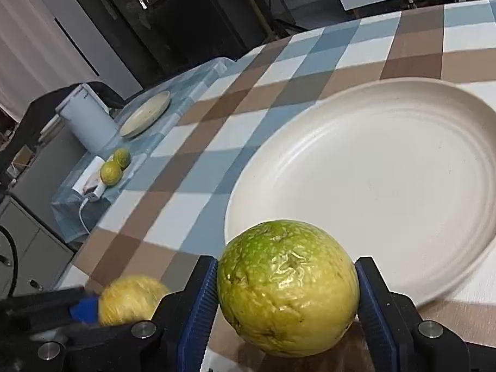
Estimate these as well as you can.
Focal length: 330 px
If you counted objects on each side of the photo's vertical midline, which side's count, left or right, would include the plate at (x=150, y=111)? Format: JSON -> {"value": "left"}
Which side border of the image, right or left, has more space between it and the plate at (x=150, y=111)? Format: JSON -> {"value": "right"}
